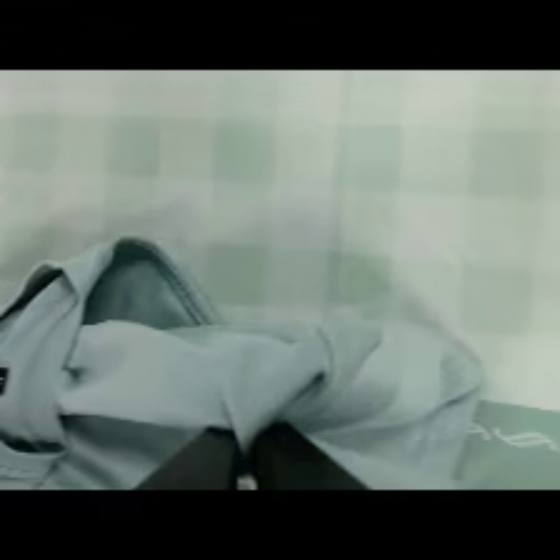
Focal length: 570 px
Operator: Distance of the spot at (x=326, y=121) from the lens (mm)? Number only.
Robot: 371
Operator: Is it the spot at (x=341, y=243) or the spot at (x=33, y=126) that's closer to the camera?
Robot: spot at (x=341, y=243)
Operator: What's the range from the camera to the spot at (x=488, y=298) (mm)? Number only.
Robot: 343
